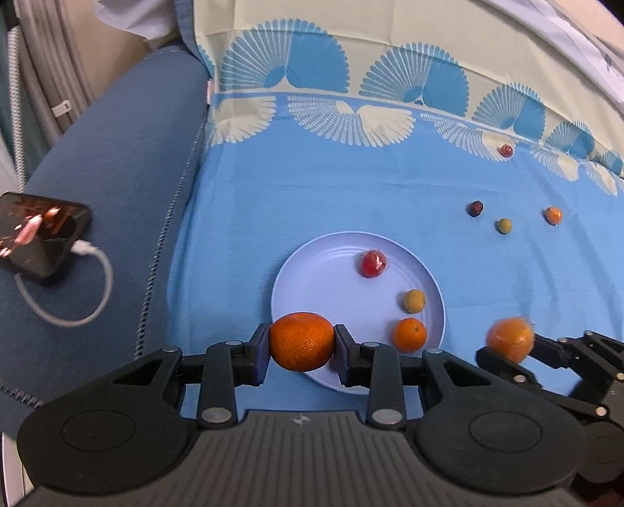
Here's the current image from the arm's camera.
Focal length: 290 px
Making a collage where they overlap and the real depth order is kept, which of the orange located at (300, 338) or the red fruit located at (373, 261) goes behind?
the red fruit
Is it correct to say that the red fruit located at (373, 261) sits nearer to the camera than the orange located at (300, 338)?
no
